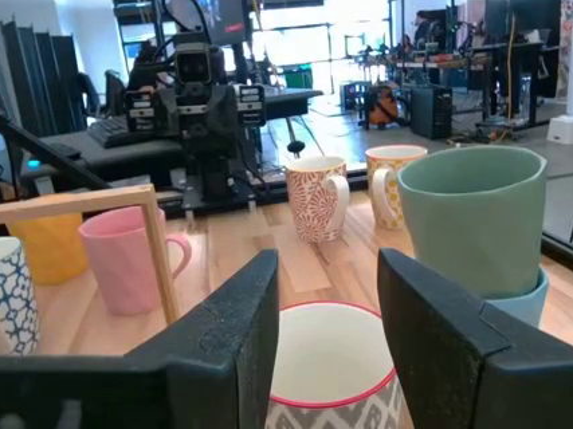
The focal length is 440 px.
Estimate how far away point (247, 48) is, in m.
1.131
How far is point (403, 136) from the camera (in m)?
4.708
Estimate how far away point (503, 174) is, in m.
0.294
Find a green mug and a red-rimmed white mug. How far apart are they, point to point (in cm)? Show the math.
Green mug: pixel (475, 174), depth ≈ 30.8 cm
Red-rimmed white mug: pixel (336, 382), depth ≈ 20.1 cm
Difference across the image ≈ 14.8 cm
Depth difference = 30.8 - 20.1 = 10.7 cm
Distance = √(difference across the image² + depth difference²) = √(14.8² + 10.7²) = 18.3 cm
